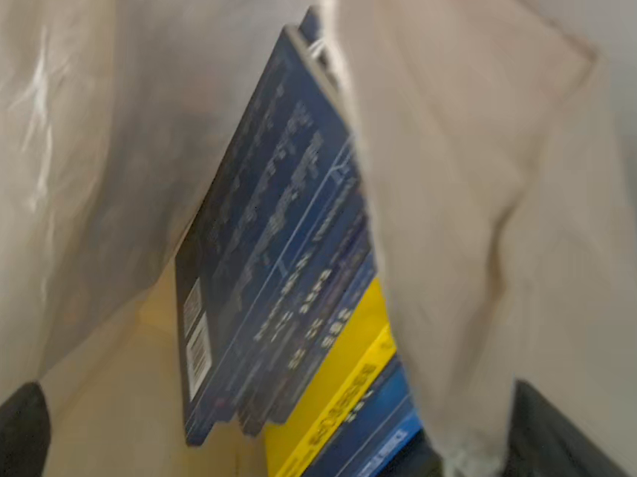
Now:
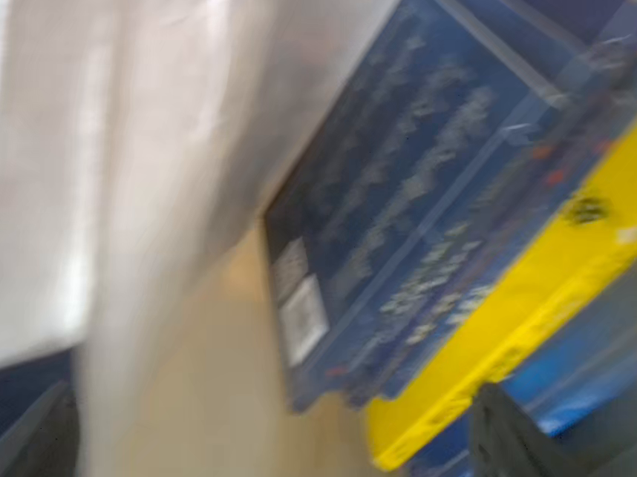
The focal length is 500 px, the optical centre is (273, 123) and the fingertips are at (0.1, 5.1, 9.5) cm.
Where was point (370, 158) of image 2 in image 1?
[249, 198]
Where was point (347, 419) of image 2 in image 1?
[246, 447]
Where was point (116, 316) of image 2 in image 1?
out of view
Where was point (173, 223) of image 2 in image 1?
[7, 286]
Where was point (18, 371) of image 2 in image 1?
out of view
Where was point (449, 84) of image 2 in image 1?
[298, 128]
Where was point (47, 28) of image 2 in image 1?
out of view
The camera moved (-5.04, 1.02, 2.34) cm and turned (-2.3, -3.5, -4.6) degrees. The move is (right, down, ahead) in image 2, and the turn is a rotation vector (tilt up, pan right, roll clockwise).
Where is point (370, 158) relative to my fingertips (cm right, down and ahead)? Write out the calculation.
In image 1: (249, 198)
Lens distortion: small
Without the rotation = (249, 198) rotated by (2.3, 3.5, 4.6) degrees = (274, 177)
Shift in x = 274 − 370 = -96 px
Pixels from centre = 274 − 273 = 1 px
Depth = (focal length × move right − pixels from centre × move ahead) ÷ shift = (500 × (-5.04) − 1 × 2.34) ÷ (-96) = (-2520 − 2.34) ÷ (-96) = -2522.34 ÷ (-96) = 26.3 cm
Right of the camera = (x − centre x) × depth ÷ focal length = (370 − 273) × 26.3 ÷ 500 = 5.1 cm
Down from the camera = (y − centre y) × depth ÷ focal length = (158 − 123) × 26.3 ÷ 500 = 1.8 cm
From the fingertips = (right, down, depth) − fingertips = (5.1, 1.8, 26.3) − (0.1, 5.1, 9.5) = (5.0, -3.3, 16.8) cm
Would the fingertips close on that exact spot? no
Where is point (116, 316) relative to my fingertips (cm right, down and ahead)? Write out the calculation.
In image 1: out of view, so can't triangulate
Depth ≈ 13.2 cm
Right of the camera ≈ -4.1 cm
Down from the camera ≈ 4.8 cm
From the fingertips = (right, down, depth) − fingertips = (-4.1, 4.8, 13.2) − (0.1, 5.1, 9.5) = (-4.2, -0.3, 3.7) cm
Would the fingertips close on that exact spot? no
